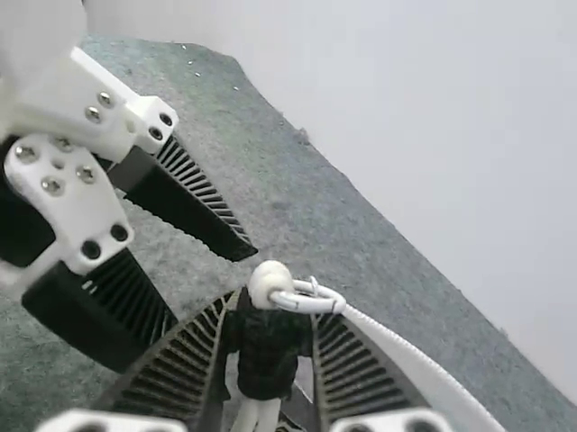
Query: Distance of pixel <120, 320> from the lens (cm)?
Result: 12.4 cm.
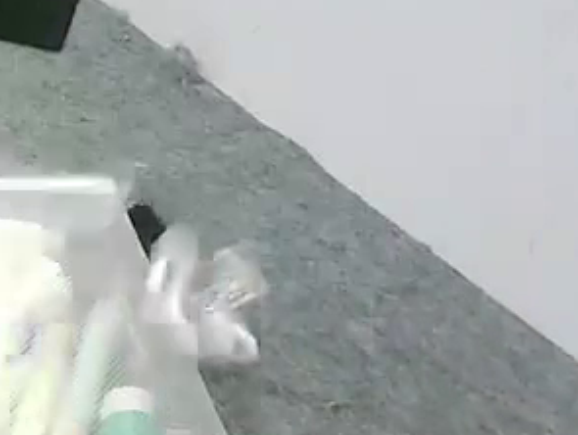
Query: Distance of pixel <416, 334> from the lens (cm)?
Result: 43.8 cm.
